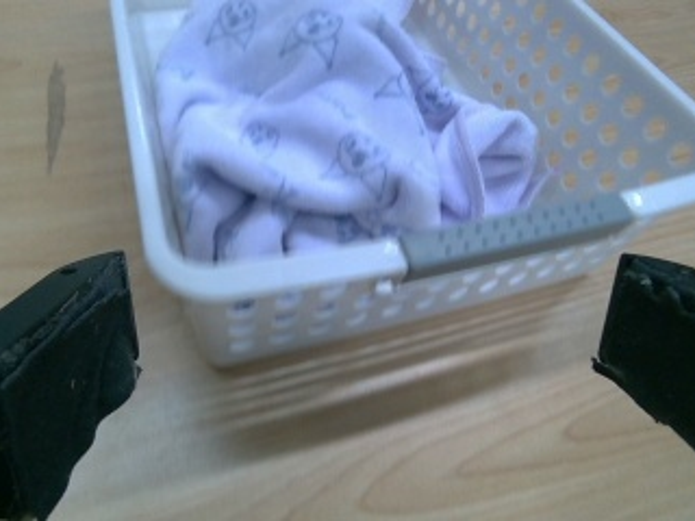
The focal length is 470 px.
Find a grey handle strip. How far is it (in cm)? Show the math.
Location: (515, 233)
Endpoints: (512, 213), (521, 254)
Size in the image = √((521 - 512)² + (254 - 213)²) = 42 px
Physical size ≈ 1.2 cm
Depth = focal length · physical size / size in the image = 470 · 1.2 / 42 = 13.4 cm
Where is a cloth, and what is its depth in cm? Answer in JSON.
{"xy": [337, 131], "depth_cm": 18.5}
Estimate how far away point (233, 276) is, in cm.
11.8
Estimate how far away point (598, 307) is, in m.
0.224
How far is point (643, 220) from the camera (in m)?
0.148
